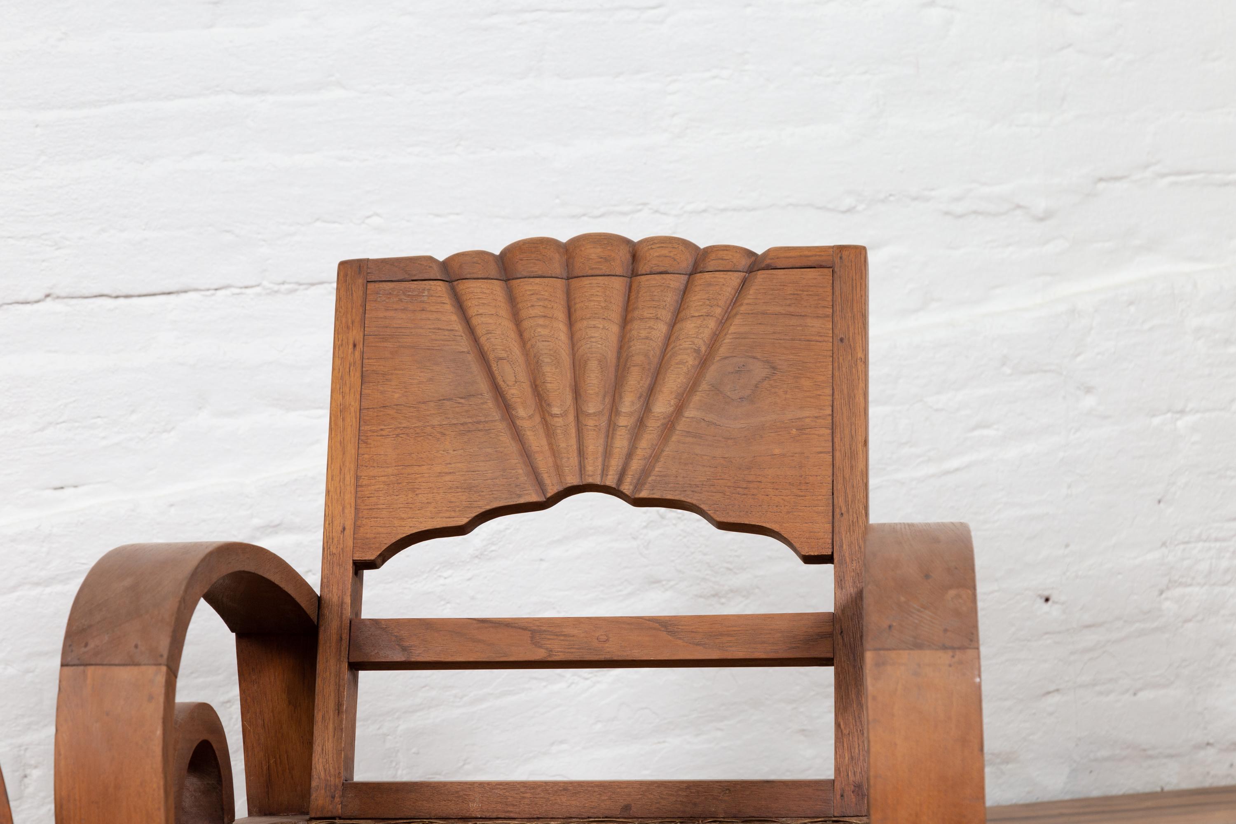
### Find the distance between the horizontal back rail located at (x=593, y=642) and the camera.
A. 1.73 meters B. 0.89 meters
A.

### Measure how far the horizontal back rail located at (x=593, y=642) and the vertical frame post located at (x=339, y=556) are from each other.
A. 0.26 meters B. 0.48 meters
A.

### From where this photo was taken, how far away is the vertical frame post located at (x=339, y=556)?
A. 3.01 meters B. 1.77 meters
B.

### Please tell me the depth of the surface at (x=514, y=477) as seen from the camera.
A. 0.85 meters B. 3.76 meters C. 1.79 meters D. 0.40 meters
C.

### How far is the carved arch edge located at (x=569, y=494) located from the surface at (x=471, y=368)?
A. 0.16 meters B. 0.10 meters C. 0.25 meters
A.

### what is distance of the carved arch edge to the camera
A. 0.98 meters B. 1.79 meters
B.

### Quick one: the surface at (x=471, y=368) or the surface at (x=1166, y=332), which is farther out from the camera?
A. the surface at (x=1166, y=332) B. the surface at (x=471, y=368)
A.

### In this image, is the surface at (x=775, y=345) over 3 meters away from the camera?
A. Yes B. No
B.

